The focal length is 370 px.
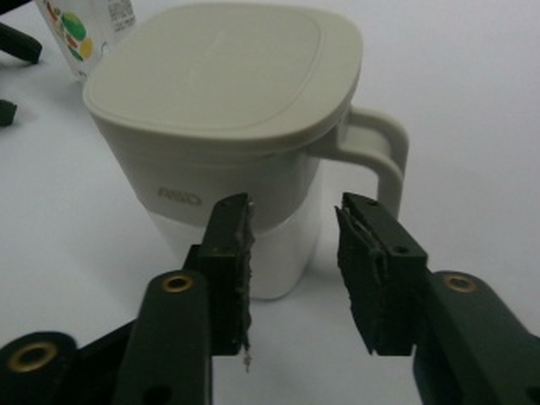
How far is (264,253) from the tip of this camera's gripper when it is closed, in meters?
0.045

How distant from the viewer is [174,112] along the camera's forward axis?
0.109m

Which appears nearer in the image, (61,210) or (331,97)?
(331,97)

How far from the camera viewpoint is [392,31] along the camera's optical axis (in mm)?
330

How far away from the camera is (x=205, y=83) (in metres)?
0.117

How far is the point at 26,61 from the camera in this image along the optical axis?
0.361m

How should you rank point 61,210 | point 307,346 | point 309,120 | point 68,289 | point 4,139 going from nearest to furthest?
1. point 309,120
2. point 307,346
3. point 68,289
4. point 61,210
5. point 4,139

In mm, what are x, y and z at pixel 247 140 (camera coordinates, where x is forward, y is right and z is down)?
(102, -6, -17)

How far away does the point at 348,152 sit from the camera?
0.413ft

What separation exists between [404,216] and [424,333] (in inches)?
6.01

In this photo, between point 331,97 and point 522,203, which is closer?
point 331,97

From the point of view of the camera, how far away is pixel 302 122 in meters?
0.104

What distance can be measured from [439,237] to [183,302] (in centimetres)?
17.6

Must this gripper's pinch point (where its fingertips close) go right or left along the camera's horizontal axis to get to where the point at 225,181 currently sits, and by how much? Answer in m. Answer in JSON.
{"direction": "left", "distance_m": 0.019}

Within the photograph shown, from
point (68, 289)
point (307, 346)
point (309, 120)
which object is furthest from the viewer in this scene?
point (68, 289)

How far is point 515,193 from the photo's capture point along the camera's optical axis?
215 millimetres

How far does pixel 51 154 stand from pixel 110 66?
18.8 cm

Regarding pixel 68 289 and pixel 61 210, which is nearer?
pixel 68 289

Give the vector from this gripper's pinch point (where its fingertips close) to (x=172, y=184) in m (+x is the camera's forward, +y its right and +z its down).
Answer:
(0.009, -0.039, -0.012)

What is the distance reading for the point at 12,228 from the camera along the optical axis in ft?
0.772

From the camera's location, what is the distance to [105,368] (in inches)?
2.50

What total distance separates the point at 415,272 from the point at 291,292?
0.125 m

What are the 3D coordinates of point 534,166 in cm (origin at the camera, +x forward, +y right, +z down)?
(22.6, 16.2, -2.2)

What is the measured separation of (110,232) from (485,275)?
213 mm

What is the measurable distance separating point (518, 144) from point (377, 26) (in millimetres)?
172

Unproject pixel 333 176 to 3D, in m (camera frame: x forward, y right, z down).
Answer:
(0.235, 0.040, -0.017)

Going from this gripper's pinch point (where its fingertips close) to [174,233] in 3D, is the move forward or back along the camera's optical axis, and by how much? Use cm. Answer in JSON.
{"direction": "forward", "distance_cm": 3.3}
